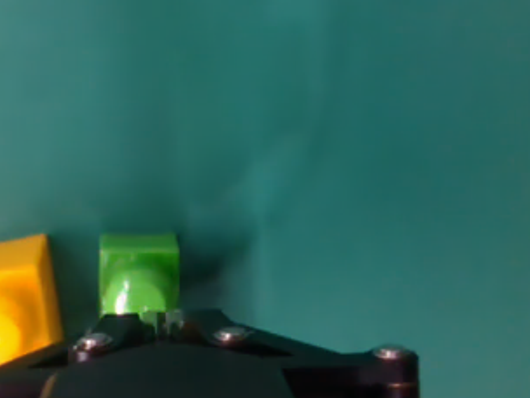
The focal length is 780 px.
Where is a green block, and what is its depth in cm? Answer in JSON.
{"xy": [140, 257], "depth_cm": 30.1}
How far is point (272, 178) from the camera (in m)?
0.322
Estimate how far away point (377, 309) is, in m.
0.336
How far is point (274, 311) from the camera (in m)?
0.333
